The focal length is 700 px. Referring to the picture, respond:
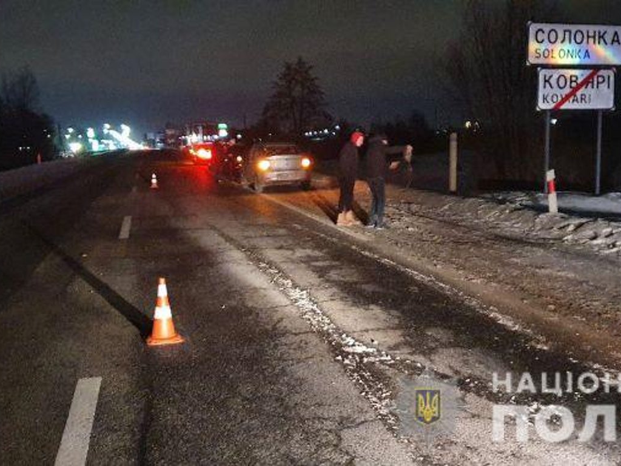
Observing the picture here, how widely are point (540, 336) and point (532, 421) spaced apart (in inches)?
76.2

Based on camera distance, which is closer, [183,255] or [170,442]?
[170,442]

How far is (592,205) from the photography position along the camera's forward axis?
575 inches

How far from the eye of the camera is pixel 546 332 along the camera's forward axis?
21.9 feet

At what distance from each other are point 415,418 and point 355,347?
155cm

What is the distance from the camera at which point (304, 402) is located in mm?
5059

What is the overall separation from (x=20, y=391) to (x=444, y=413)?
10.7ft

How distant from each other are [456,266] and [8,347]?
593cm

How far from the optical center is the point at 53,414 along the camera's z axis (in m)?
4.94

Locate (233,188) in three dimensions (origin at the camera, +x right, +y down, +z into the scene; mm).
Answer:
(-2767, -1605, 25022)

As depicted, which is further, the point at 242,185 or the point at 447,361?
the point at 242,185

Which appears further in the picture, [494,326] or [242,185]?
[242,185]

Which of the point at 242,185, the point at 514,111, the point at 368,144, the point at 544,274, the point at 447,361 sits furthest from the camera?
the point at 242,185

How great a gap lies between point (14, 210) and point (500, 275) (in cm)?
1591

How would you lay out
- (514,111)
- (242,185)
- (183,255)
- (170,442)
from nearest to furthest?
1. (170,442)
2. (183,255)
3. (514,111)
4. (242,185)

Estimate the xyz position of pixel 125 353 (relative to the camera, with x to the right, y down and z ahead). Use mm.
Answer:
(-1673, 1087, 6249)

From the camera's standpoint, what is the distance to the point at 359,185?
882 inches

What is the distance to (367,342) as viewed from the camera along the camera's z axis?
642 centimetres

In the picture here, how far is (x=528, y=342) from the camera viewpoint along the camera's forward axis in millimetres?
6367

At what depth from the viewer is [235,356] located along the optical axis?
20.0ft

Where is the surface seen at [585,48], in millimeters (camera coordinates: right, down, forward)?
(5520, -3708, 14106)

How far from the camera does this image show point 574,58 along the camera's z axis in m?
14.1

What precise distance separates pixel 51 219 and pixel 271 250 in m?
8.27
